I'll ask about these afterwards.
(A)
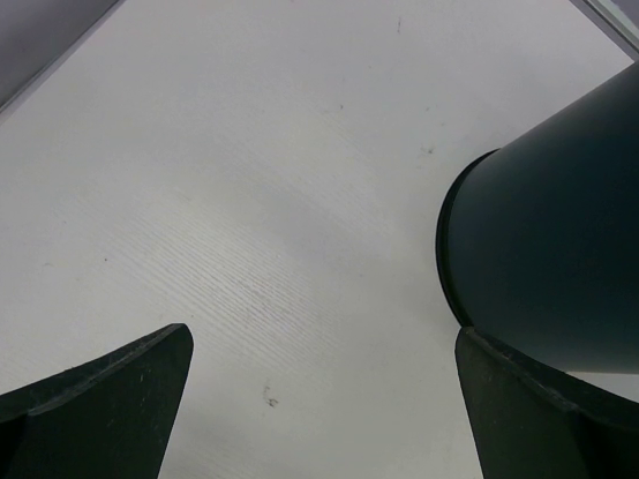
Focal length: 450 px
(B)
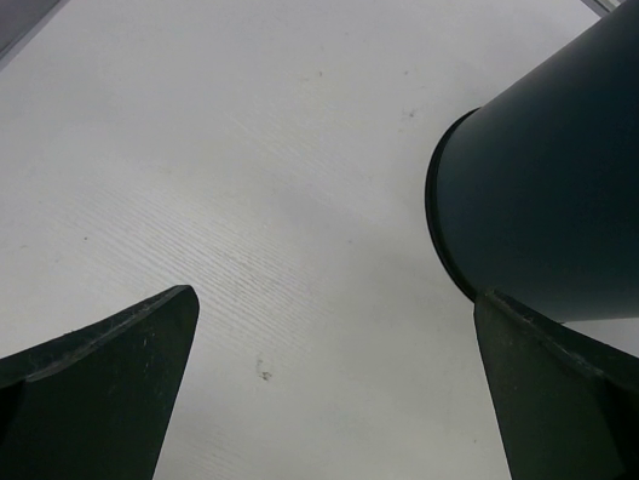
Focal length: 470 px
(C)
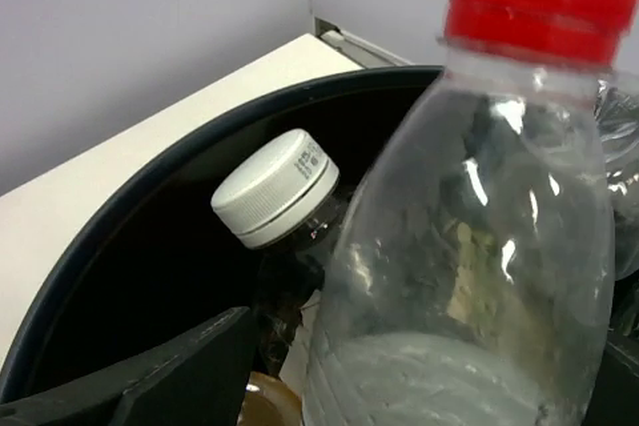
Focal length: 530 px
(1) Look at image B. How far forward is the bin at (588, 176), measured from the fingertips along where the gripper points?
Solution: 122 millimetres
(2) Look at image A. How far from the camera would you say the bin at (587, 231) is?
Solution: 265 millimetres
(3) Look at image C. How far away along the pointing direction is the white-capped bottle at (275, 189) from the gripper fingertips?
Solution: 28 millimetres
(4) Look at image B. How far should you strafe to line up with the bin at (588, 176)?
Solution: 141 millimetres right
